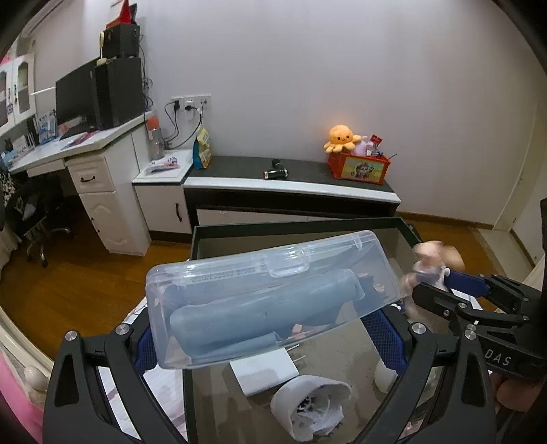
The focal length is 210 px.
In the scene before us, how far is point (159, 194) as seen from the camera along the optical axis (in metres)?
0.977

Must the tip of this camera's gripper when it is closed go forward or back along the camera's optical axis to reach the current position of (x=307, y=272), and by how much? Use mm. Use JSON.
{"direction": "back", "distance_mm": 50}

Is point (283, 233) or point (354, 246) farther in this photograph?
point (283, 233)

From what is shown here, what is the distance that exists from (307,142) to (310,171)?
21.1 cm

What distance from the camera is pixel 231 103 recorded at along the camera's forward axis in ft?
3.399

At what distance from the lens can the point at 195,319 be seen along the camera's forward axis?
0.064m

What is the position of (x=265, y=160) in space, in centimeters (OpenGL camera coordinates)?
(-1.8, 38.7, -121.9)

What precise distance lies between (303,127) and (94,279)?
1553mm

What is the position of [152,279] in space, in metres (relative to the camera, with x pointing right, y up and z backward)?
(-0.044, -0.021, -0.069)

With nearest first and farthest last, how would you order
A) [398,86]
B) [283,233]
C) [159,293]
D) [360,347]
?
[159,293] → [360,347] → [283,233] → [398,86]

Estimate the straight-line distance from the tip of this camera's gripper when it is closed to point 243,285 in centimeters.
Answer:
5.9

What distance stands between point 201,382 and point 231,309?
132mm

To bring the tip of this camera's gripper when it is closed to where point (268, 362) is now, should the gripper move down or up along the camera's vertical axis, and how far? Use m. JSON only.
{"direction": "down", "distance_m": 0.079}

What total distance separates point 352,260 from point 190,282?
2.68 inches

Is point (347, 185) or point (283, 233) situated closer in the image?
point (283, 233)

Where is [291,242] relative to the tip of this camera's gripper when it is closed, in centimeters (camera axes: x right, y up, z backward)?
(2.8, 1.3, -12.0)

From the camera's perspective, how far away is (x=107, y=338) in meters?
0.054

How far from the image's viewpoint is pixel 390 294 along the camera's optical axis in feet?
0.272

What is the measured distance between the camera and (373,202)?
102.1 centimetres

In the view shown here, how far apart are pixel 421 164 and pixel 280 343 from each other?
1.711 meters

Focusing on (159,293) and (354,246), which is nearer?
(159,293)

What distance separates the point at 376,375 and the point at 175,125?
1370 millimetres

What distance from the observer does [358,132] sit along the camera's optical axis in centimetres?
113.5

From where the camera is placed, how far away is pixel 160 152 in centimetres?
108.1

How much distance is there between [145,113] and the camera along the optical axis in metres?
0.937

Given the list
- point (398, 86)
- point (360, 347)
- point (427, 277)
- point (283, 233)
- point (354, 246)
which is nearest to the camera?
point (354, 246)

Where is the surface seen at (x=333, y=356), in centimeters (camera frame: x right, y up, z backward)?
(6.4, -12.9, -17.1)
